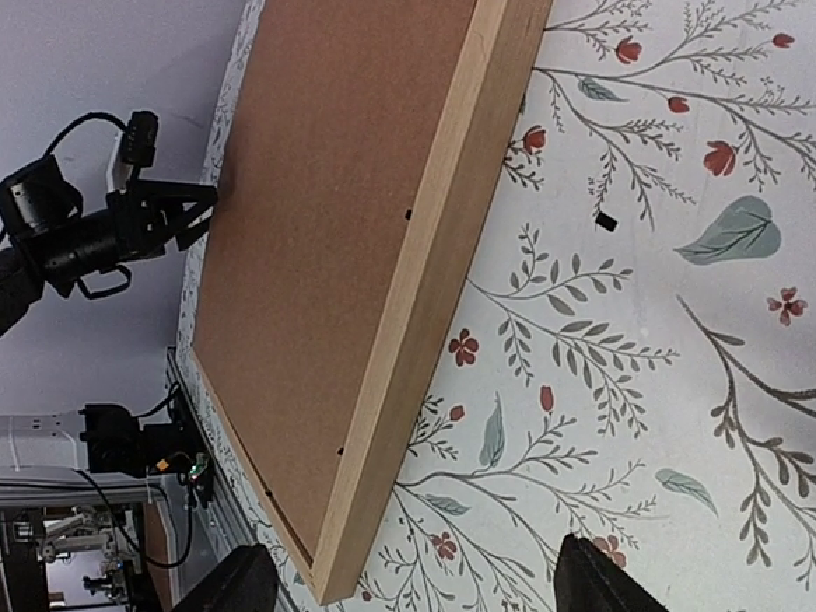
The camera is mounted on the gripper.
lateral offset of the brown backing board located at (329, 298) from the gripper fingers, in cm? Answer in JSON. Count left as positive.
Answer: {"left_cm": 4.3}
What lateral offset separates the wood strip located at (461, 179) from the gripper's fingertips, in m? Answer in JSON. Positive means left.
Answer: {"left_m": -0.021}
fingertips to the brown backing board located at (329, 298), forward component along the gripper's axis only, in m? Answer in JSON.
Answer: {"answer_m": 0.185}
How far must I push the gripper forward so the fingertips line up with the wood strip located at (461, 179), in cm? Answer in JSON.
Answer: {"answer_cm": 12.8}
